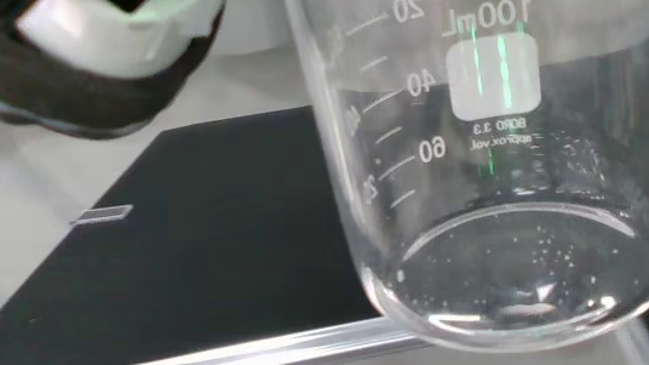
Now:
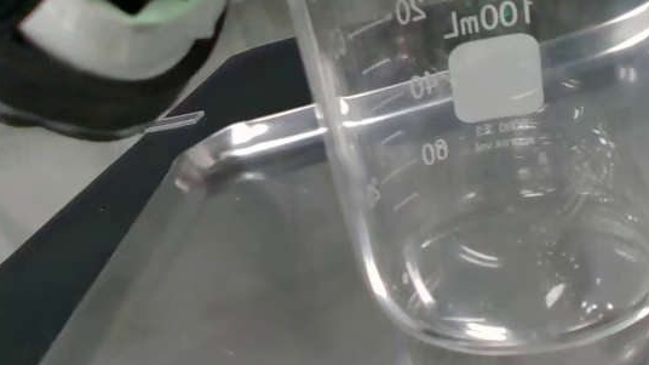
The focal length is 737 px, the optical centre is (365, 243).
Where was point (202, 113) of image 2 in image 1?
[131, 207]
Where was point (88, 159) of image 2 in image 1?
[27, 199]
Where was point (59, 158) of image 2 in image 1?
out of view
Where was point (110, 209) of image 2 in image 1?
[43, 326]
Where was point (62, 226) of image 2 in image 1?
out of view
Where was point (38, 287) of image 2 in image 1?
out of view
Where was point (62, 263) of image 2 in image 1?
out of view
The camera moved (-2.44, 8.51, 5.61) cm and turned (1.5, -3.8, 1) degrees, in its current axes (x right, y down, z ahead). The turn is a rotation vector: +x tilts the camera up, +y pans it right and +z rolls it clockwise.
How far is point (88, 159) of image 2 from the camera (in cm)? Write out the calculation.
In image 1: (27, 199)
Lens distortion: small
Without the rotation = (27, 199) rotated by (-1.5, 3.8, -1) degrees = (84, 225)
Shift in y = 225 - 159 = 66 px
Pixels from centre = 225 - 243 = -18 px
Depth = (focal length * move down - pixels from centre * move ahead) / shift = (737 * 8.51 - (-18) * 5.61) / 66 = (6271.87 - (-100.98)) / 66 = 6372.85 / 66 = 96.6 cm
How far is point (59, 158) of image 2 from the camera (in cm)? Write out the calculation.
In image 1: out of view, so can't triangulate
Depth: about 97.5 cm
